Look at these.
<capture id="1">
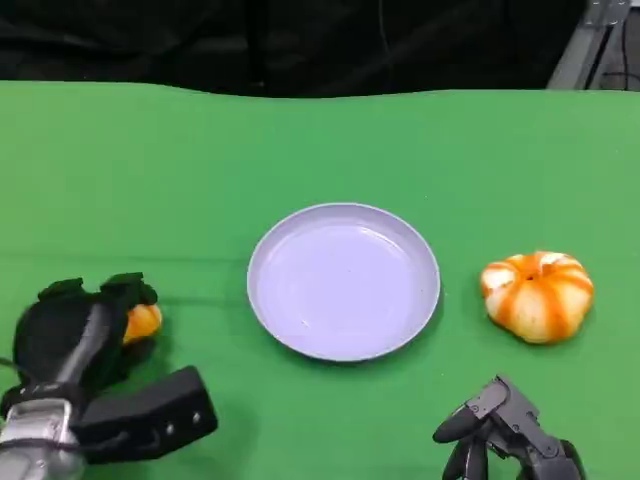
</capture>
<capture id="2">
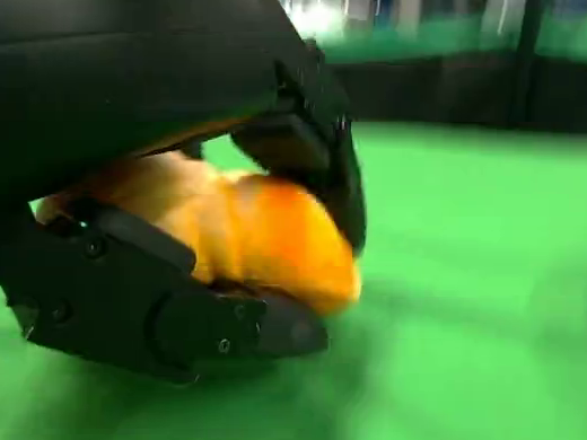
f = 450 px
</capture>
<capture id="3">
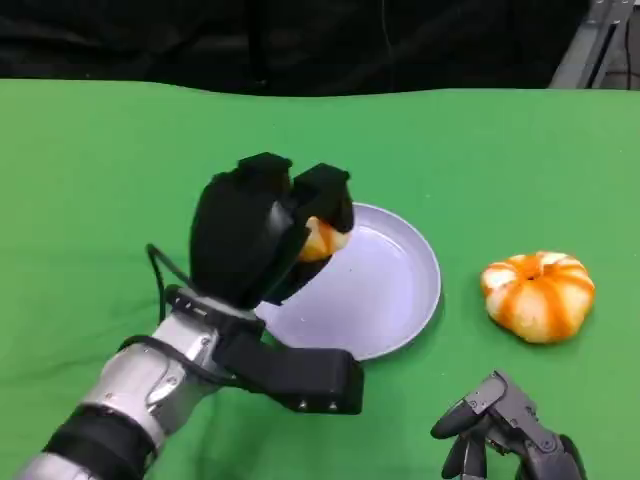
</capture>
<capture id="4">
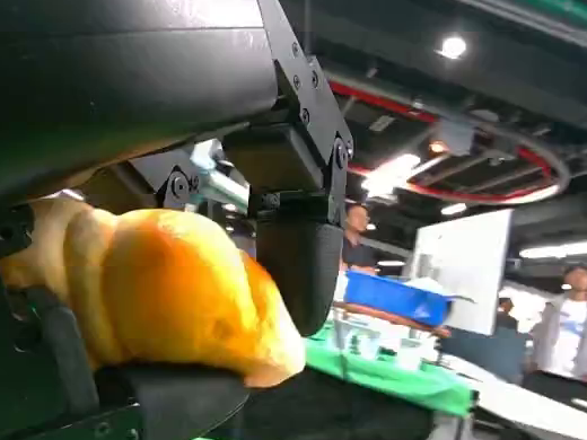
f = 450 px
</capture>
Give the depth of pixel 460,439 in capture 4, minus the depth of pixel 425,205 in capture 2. 22.4 in
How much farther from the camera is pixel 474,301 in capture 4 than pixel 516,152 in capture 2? 32.4 in
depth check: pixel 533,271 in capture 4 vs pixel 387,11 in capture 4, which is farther pixel 533,271 in capture 4
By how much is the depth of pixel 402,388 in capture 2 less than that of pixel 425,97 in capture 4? 150.8 in
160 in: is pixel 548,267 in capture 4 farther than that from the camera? yes
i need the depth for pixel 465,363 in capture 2 5.5 in
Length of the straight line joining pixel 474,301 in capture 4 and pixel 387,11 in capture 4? 97.9 in
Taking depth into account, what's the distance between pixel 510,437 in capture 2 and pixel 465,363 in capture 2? 1.1 in
